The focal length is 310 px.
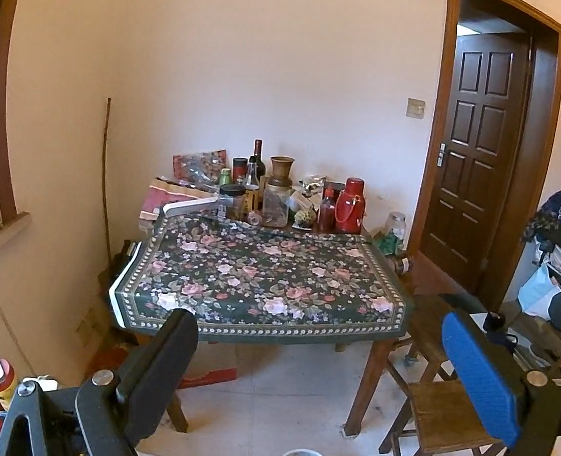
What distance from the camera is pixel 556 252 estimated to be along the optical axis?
1225 mm

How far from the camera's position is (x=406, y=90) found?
124.0 centimetres

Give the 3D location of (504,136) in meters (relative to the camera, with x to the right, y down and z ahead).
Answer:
(1.481, -0.627, 1.651)

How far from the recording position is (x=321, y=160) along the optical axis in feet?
4.529

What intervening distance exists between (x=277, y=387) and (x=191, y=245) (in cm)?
79.9

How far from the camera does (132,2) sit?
105.0 centimetres

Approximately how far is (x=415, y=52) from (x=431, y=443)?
148.9cm

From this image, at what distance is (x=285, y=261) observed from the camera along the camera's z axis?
0.920m

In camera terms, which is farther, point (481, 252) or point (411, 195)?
point (481, 252)

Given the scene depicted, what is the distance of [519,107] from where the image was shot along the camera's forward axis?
4.836 feet

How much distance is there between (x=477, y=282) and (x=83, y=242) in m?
2.489

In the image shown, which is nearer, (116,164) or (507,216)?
(116,164)

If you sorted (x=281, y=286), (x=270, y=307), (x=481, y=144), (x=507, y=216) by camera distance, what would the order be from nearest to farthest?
(x=270, y=307)
(x=281, y=286)
(x=507, y=216)
(x=481, y=144)

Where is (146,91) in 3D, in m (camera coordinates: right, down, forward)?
(-0.623, -0.605, 1.236)

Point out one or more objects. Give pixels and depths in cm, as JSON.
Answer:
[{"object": "red plastic thermos jug", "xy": [350, 205], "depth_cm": 108.1}, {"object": "pale tiled floor", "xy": [269, 406], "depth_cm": 120.4}, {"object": "low brown wooden stool", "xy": [442, 417], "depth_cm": 68.6}, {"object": "tall brown ceramic vase", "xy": [282, 167], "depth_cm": 109.2}]

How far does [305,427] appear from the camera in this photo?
111.4 centimetres

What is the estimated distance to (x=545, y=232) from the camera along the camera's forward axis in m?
1.313

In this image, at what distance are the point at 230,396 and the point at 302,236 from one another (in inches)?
31.35
